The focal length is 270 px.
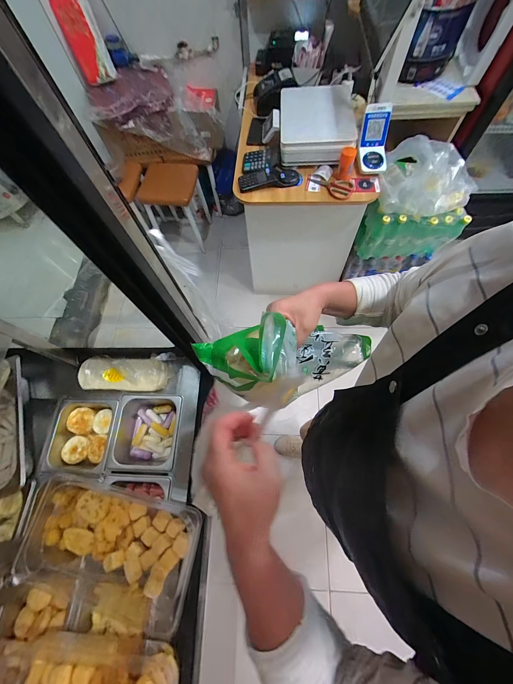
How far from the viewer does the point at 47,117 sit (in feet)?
0.58

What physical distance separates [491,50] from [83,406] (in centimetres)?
174.1

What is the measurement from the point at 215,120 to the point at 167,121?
0.831ft

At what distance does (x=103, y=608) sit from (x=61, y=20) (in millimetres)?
2132

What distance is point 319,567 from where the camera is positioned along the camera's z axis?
1.11 metres

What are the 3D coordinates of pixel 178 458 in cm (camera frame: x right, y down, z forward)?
(-17.3, 25.8, 59.2)

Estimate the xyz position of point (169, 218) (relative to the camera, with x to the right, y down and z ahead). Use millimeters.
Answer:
(-621, -879, 1900)

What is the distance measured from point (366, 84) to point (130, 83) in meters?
1.16

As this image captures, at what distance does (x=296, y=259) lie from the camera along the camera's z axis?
53.53 inches

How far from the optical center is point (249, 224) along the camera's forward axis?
3.718ft

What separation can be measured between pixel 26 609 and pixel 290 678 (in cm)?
65.1

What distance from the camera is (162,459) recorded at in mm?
661

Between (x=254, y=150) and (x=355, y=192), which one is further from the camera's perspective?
(x=254, y=150)

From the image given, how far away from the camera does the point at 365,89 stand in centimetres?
102.9

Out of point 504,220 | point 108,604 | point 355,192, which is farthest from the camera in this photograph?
point 504,220

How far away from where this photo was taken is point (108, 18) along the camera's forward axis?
1.24 meters

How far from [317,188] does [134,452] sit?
101.6 cm

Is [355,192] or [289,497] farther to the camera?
[289,497]

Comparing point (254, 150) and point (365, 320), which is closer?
point (365, 320)

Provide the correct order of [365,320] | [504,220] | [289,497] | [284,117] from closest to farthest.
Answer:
[365,320], [284,117], [289,497], [504,220]

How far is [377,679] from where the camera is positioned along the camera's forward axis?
212 millimetres

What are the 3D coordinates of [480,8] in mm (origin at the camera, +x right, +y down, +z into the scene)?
(767, -1145, 915)

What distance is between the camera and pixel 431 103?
1.01 metres
